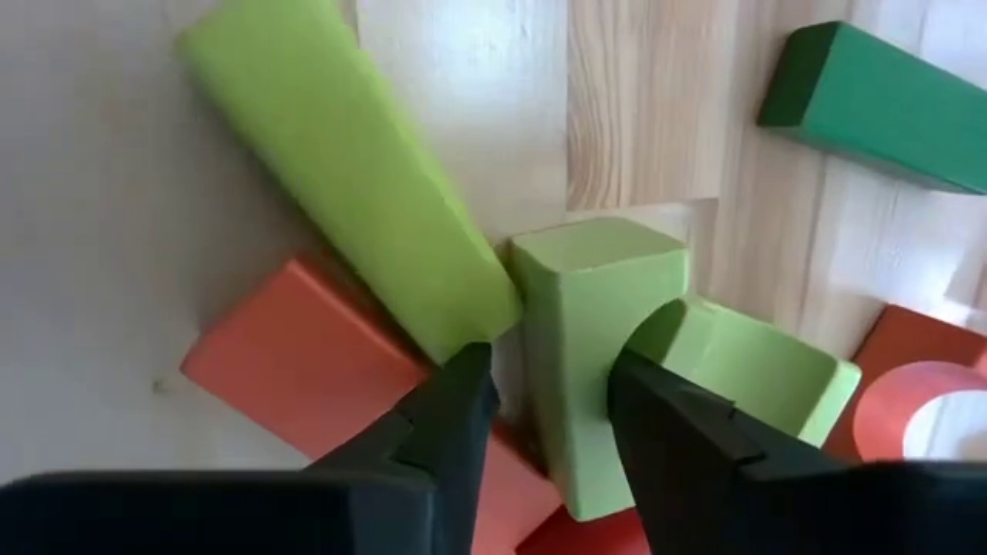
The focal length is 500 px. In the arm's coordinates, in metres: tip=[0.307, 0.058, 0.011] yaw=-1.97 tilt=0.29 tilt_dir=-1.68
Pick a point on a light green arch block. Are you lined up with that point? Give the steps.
Light green arch block: at (594, 355)
Spot straight below the gripper: (551, 363)
Error right in the picture ≈ 0.003 m
Error up in the picture ≈ 0.008 m
Picture right, in the arm's axes = (cos(yaw), sin(yaw)) = (cos(-1.97), sin(-1.97)) = (-0.389, -0.921)
Picture up, in the arm's axes = (-sin(yaw), cos(yaw)) = (0.921, -0.389)
Move = error right × picture right + error up × picture up = 0.003 × (-0.389, -0.921) + 0.008 × (0.921, -0.389) = (0.006, -0.006) m
Target = tip + move = (0.307, 0.058) + (0.006, -0.006) = (0.313, 0.052) m
Length of the move = √(0.006² + (-0.006)²) = 0.008 m
Lined up (within 0.02 m)? 0.008 < 0.02, so yes
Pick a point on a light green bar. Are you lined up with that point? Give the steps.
Light green bar: at (347, 171)
Spot straight below the gripper: (551, 363)
Error right in the picture ≈ -0.039 m
Error up in the picture ≈ 0.041 m
Picture right, in the arm's axes = (cos(yaw), sin(yaw)) = (cos(-1.97), sin(-1.97)) = (-0.389, -0.921)
Picture up, in the arm's axes = (-sin(yaw), cos(yaw)) = (0.921, -0.389)
Move = error right × picture right + error up × picture up = -0.039 × (-0.389, -0.921) + 0.041 × (0.921, -0.389) = (0.053, 0.020) m
Target = tip + move = (0.307, 0.058) + (0.053, 0.020) = (0.360, 0.078) m
Length of the move = √(0.053² + 0.020²) = 0.057 m
Lined up (within 0.02 m)? 0.057 ≥ 0.02, so no
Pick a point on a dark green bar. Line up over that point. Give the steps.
Dark green bar: at (887, 108)
Spot straight below the gripper: (551, 363)
Error right in the picture ≈ 0.086 m
Error up in the picture ≈ 0.055 m
Picture right, in the arm's axes = (cos(yaw), sin(yaw)) = (cos(-1.97), sin(-1.97)) = (-0.389, -0.921)
Picture up, in the arm's axes = (-sin(yaw), cos(yaw)) = (0.921, -0.389)
Move = error right × picture right + error up × picture up = 0.086 × (-0.389, -0.921) + 0.055 × (0.921, -0.389) = (0.017, -0.101) m
Target = tip + move = (0.307, 0.058) + (0.017, -0.101) = (0.324, -0.043) m
Length of the move = √(0.017² + (-0.101)²) = 0.102 m
Lined up before moving (within 0.02 m)? 0.102 ≥ 0.02, so no
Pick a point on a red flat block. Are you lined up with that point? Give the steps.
Red flat block: at (295, 363)
Spot straight below the gripper: (551, 363)
Error right in the picture ≈ -0.051 m
Error up in the picture ≈ 0.006 m
Picture right, in the arm's axes = (cos(yaw), sin(yaw)) = (cos(-1.97), sin(-1.97)) = (-0.389, -0.921)
Picture up, in the arm's axes = (-sin(yaw), cos(yaw)) = (0.921, -0.389)
Move = error right × picture right + error up × picture up = -0.051 × (-0.389, -0.921) + 0.006 × (0.921, -0.389) = (0.025, 0.045) m
Target = tip + move = (0.307, 0.058) + (0.025, 0.045) = (0.332, 0.103) m
Length of the move = √(0.025² + 0.045²) = 0.051 m
Lined up (within 0.02 m)? 0.051 ≥ 0.02, so no
